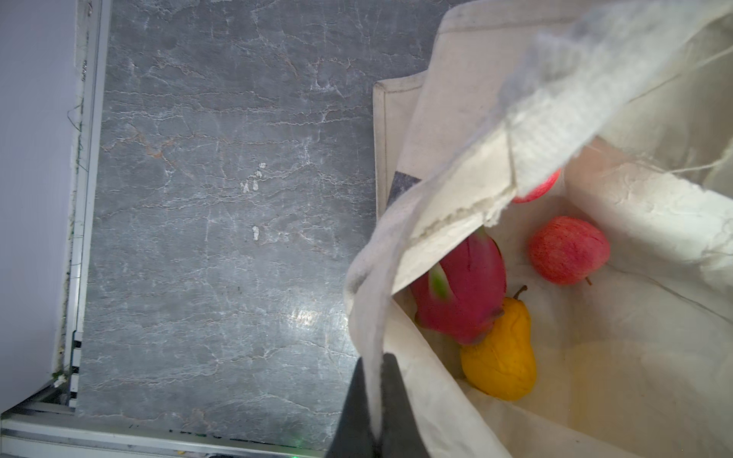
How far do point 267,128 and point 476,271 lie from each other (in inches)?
9.57

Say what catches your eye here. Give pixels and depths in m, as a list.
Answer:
- dragon fruit [464,292]: 0.208 m
- yellow pear [499,357]: 0.240 m
- apple [567,250]: 0.232 m

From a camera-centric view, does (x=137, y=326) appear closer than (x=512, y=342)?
No

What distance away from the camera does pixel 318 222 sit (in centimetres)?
28.4

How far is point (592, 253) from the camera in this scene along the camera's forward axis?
0.744 ft

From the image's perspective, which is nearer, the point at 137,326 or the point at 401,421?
the point at 401,421

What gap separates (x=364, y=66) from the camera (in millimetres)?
272

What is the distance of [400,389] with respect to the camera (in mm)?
70

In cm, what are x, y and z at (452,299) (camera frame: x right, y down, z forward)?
(6.5, 5.6, 20.8)

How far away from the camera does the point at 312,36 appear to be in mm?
267

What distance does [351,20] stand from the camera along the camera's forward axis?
26.7 centimetres

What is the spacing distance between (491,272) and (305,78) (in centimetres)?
25.3

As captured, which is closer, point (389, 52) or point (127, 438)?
point (389, 52)

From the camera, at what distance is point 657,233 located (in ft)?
0.669

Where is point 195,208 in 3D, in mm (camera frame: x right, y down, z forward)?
(-188, -17, 275)

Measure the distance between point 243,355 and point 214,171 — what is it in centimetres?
19.4

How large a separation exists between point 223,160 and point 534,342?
1.219 ft

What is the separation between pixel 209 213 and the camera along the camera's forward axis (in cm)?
27.7
